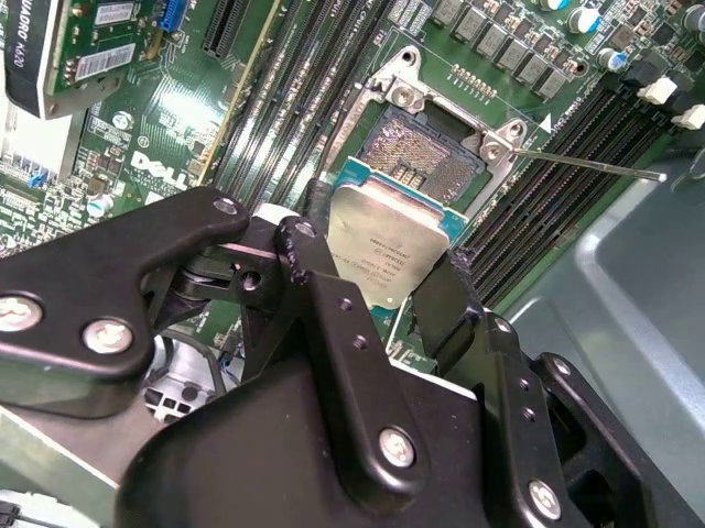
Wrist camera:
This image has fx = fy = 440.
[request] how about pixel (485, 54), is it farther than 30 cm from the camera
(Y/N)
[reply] N.
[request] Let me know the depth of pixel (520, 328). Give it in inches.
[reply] 9.0 in.
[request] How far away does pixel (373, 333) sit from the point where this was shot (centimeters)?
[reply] 8.1 cm.
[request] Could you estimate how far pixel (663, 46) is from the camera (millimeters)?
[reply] 169 mm.
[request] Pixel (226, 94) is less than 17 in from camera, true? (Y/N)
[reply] Y.
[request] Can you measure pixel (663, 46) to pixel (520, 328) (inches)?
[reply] 5.4 in.
